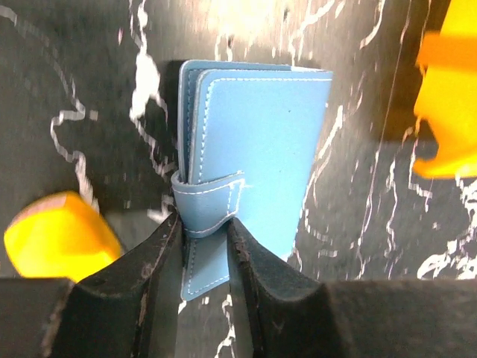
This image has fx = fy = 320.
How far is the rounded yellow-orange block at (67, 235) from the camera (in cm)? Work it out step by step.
Physical size ≈ 4.5 cm
Edge pixels: (14, 266), (100, 216)
Size in pixels = √((100 − 14)² + (266 − 216)²) = 99 px
Depth = focal length × physical size / size in pixels = 320 × 4.5 / 99 = 14.5 cm
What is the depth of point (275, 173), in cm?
15.1
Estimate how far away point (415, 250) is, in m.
0.220
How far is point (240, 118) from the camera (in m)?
0.125
